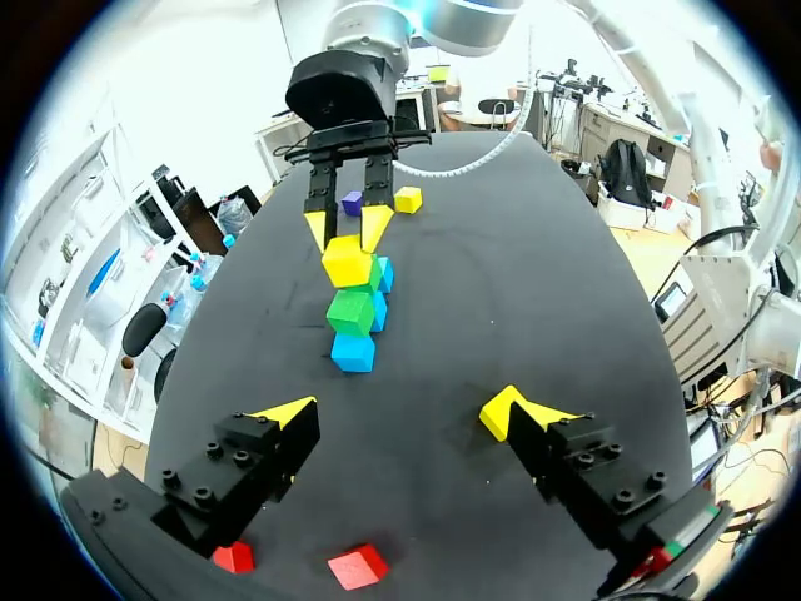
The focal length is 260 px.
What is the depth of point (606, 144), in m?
1.165
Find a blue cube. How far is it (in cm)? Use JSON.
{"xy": [354, 351], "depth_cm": 22.4}
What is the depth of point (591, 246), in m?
0.303
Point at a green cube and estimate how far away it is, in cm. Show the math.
Position in the image: (352, 313)
Edges: (329, 307), (373, 316)
Size in pixels = √((373 - 329)² + (316 - 307)²) = 45 px
Physical size ≈ 4.0 cm
Depth = focal length · physical size / size in pixels = 260 · 4.0 / 45 = 23.1 cm
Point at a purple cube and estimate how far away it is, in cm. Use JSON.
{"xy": [352, 203], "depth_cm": 38.9}
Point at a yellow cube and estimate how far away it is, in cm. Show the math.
Position in the image: (346, 263)
Edges: (323, 264), (372, 257)
Size in pixels = √((372 - 323)² + (264 - 257)²) = 49 px
Physical size ≈ 4.0 cm
Depth = focal length · physical size / size in pixels = 260 · 4.0 / 49 = 21.2 cm
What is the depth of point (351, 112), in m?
0.165
